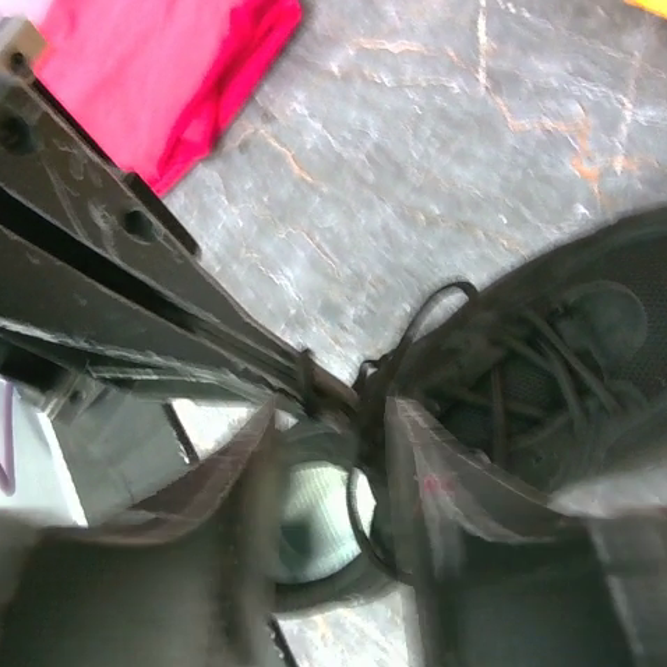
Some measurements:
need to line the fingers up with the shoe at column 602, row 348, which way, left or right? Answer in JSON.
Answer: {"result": "right"}
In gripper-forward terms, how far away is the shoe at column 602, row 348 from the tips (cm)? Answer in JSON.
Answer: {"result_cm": 3.8}
